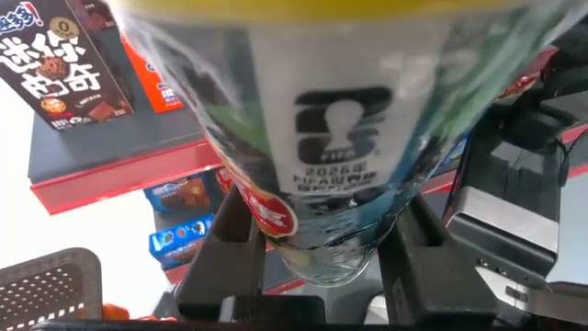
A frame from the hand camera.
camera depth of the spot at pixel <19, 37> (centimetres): 26
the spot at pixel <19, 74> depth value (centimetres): 29
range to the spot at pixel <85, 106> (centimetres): 33
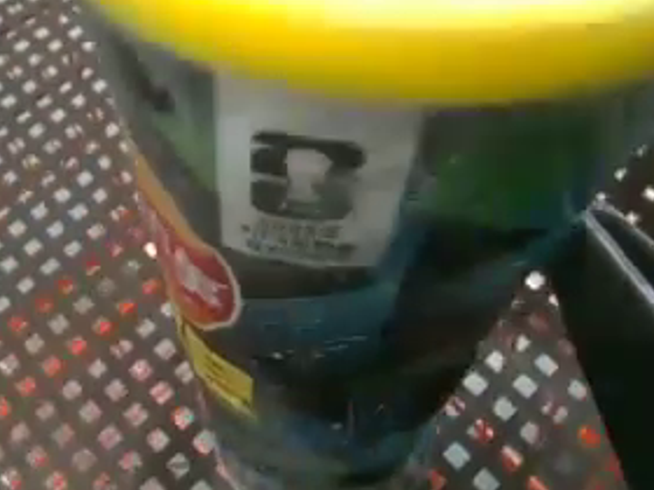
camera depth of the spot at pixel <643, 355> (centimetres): 11
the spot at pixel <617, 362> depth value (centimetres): 11
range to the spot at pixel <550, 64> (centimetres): 5
